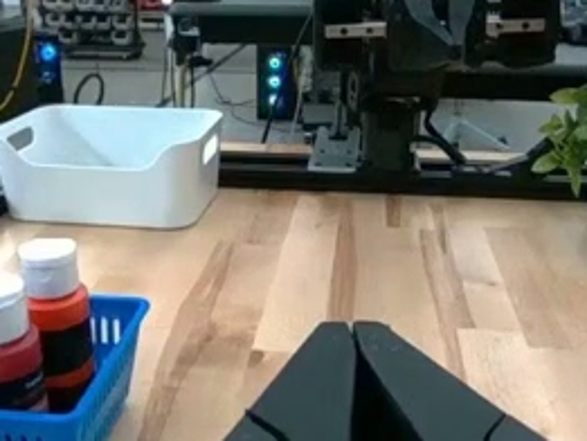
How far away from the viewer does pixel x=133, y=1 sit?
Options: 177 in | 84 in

177 in

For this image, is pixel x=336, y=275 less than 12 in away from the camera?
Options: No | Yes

No

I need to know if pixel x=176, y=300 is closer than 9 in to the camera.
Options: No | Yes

No

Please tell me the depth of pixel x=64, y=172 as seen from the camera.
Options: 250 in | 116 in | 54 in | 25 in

25 in

